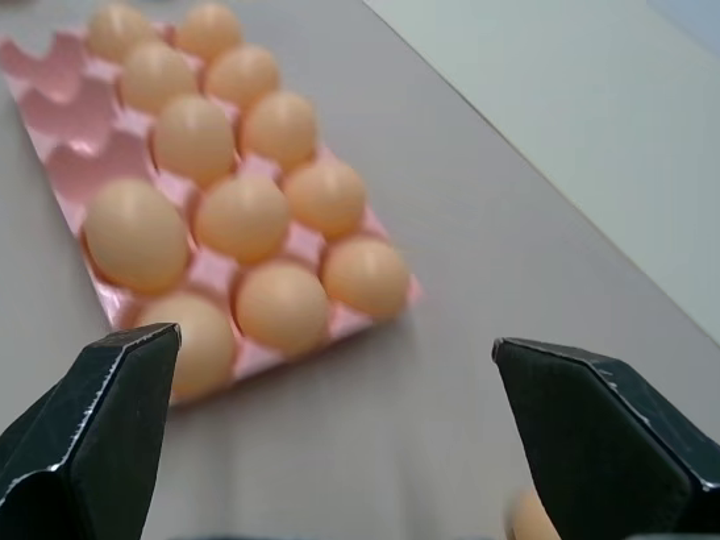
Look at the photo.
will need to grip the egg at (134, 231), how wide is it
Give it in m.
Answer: 0.046
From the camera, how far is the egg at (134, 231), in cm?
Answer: 20.5
